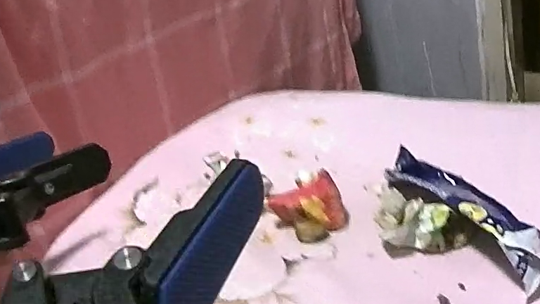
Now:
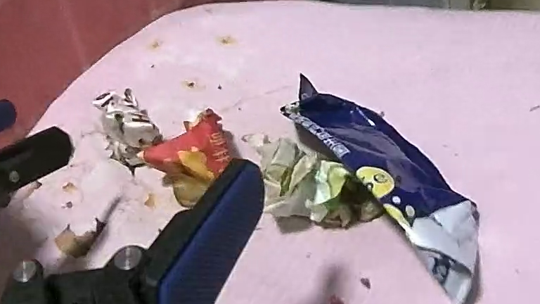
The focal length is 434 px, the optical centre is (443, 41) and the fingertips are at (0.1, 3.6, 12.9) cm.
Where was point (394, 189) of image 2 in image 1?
[487, 215]
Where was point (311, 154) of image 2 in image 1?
[416, 200]
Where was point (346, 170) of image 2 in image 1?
[449, 207]
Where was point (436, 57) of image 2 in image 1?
[498, 136]
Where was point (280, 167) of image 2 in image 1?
[396, 207]
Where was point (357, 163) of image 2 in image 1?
[457, 201]
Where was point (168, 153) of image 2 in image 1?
[289, 201]
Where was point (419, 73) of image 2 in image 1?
[486, 148]
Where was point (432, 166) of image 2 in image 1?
[505, 208]
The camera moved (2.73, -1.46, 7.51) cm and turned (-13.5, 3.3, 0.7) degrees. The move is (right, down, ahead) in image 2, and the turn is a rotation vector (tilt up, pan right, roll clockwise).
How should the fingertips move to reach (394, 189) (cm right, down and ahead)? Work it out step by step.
Same point in image 1: (487, 215)
Lens distortion: too large to triangulate
Estimated depth ≈ 14.3 cm
Right of the camera ≈ -1.7 cm
Down from the camera ≈ 5.1 cm
Offset = (right, down, depth) - fingertips = (-1.7, 5.1, 14.3) - (0.1, 3.6, 12.9) = (-1.8, 1.5, 1.4) cm
Between the fingers? maybe
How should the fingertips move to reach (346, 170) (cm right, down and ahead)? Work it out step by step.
Same point in image 1: (449, 207)
Lens distortion: small
Without the rotation = (449, 207) rotated by (13.5, -3.3, -0.7) degrees = (426, 98)
Disparity in x = 426 - 346 = 80 px
Pixels from centre = 426 - 443 = -17 px
Depth = (focal length · move right - pixels from centre · move ahead) / disparity = (434 · 2.73 - (-17) · 7.51) / 80 = (1184.82 - (-127.67)) / 80 = 1312.49 / 80 = 16.4 cm
Right of the camera ≈ -3.8 cm
Down from the camera ≈ 5.1 cm
Offset = (right, down, depth) - fingertips = (-3.8, 5.1, 16.4) - (0.1, 3.6, 12.9) = (-3.9, 1.5, 3.5) cm
Between the fingers? no
